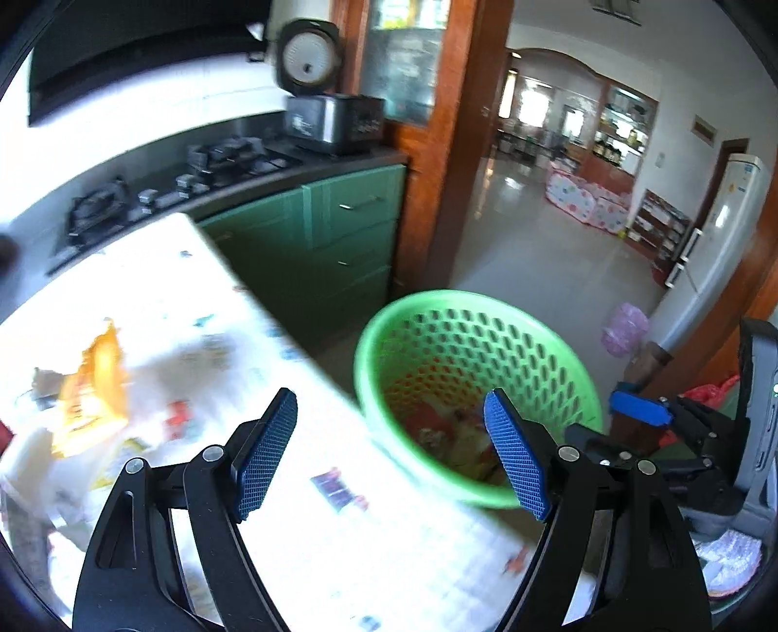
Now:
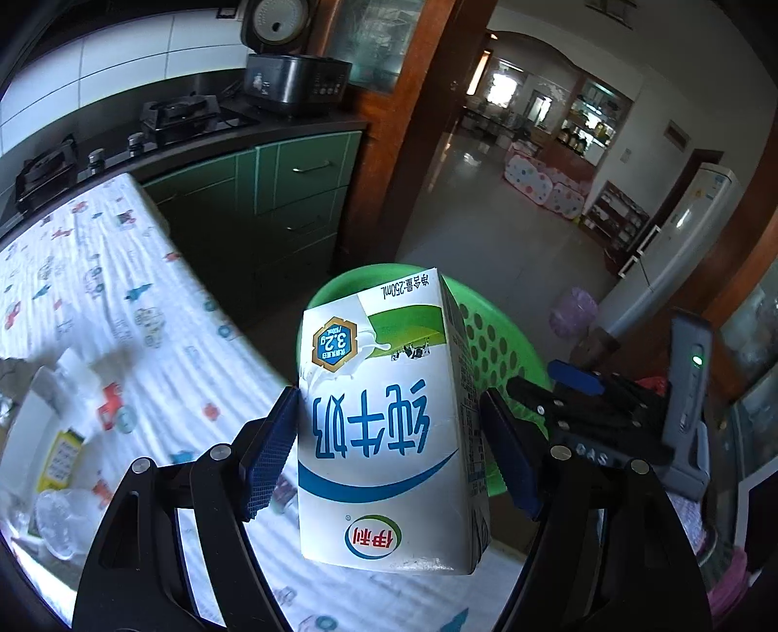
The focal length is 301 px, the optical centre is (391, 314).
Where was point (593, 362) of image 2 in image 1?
[647, 378]
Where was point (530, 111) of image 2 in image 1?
[564, 127]
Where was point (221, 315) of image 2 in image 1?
[287, 341]
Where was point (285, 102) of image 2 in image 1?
[327, 142]
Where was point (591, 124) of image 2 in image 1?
[623, 132]
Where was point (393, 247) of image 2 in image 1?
[444, 276]
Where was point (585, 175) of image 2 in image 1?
[625, 186]
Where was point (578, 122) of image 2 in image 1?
[610, 132]
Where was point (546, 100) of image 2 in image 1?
[577, 113]
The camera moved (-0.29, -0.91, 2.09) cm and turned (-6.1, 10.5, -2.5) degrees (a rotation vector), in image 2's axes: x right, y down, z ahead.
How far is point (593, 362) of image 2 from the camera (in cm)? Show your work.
Match in image 1: (647, 378)
Lens distortion: too large to triangulate
Estimated depth ≈ 132.6 cm
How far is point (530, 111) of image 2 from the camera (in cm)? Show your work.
Match in image 1: (564, 127)
Lens distortion: too large to triangulate
Estimated depth ≈ 367.8 cm
